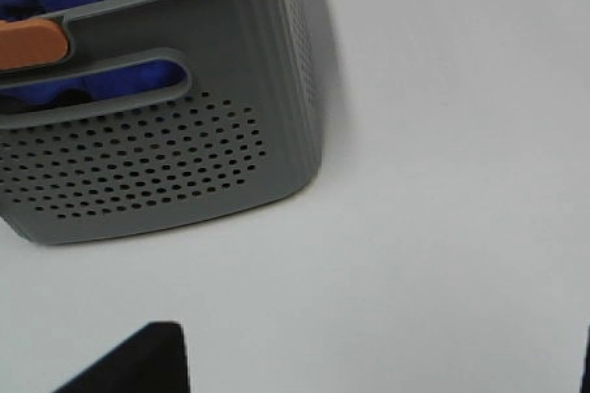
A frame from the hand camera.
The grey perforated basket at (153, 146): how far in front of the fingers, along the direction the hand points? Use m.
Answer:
0.294
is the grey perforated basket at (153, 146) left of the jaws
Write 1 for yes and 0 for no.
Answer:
1
